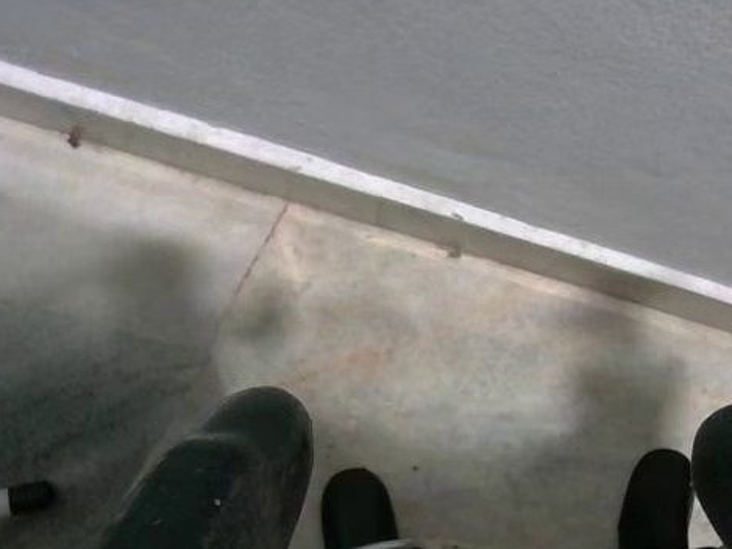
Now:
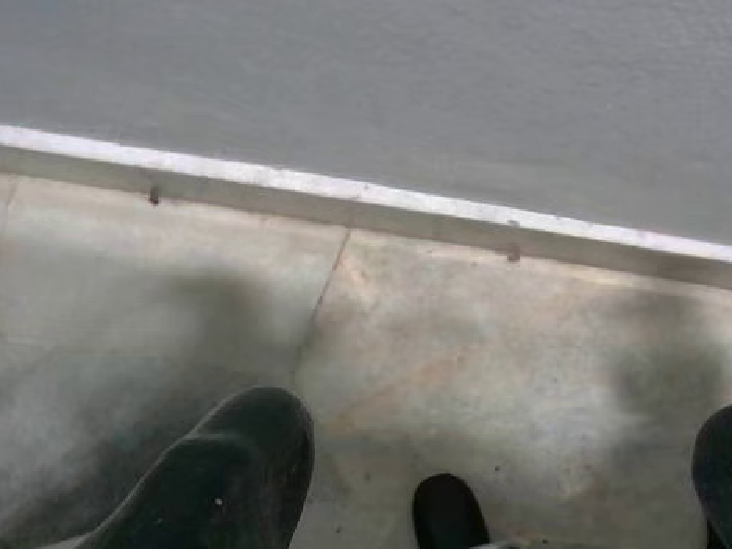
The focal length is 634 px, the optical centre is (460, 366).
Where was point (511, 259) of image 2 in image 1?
[451, 255]
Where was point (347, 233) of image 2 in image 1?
[284, 206]
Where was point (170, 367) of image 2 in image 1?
[72, 325]
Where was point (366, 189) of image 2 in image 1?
[308, 161]
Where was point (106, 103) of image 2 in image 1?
[23, 21]
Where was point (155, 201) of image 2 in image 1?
[74, 144]
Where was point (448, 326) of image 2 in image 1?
[380, 316]
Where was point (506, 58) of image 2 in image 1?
[466, 33]
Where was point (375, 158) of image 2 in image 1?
[320, 128]
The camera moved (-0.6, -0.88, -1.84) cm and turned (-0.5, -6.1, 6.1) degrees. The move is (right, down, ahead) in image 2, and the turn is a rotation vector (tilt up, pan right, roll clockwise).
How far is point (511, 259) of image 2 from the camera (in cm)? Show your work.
Same point in image 1: (451, 255)
Lens distortion: small
Without the rotation = (451, 255) rotated by (0.5, 6.1, -6.1) degrees = (506, 247)
Shift in y = 247 - 259 = -12 px
Pixels from centre = 247 - 366 = -119 px
Depth = (focal length · move down - pixels from centre · move ahead) / shift = (634 · (-0.88) - (-119) · (-1.84)) / (-12) = (-557.92 - 218.96) / (-12) = -776.88 / (-12) = 64.7 cm
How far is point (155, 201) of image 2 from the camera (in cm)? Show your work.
Same point in image 1: (74, 144)
Lens distortion: small
Without the rotation = (74, 144) rotated by (0.5, 6.1, -6.1) degrees = (140, 187)
Shift in x = 140 - 155 = -15 px
Pixels from centre = 140 - 460 = -320 px
Depth = (focal length · move right - pixels from centre · move ahead) / shift = (634 · (-0.6) - (-320) · (-1.84)) / (-15) = (-380.4 - 588.8) / (-15) = -969.2 / (-15) = 64.6 cm
